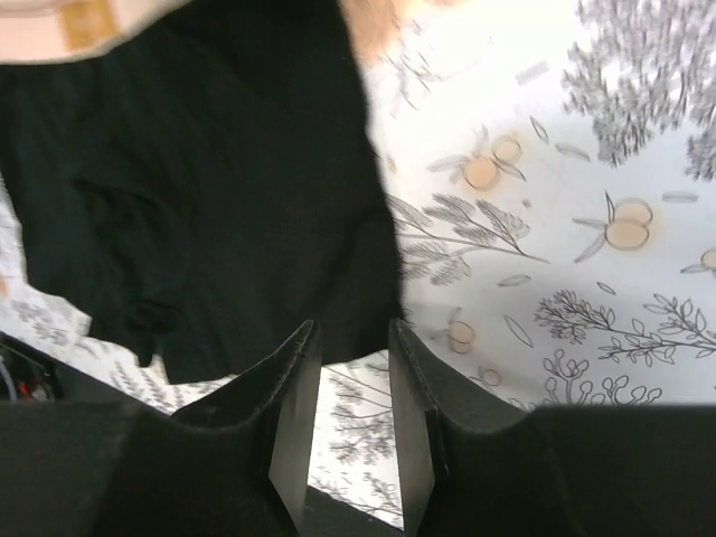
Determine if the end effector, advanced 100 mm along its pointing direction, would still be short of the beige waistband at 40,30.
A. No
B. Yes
B

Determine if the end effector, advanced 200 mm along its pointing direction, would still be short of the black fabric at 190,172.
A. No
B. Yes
A

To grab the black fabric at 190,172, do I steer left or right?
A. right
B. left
B

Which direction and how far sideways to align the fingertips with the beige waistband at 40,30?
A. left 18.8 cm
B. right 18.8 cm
A

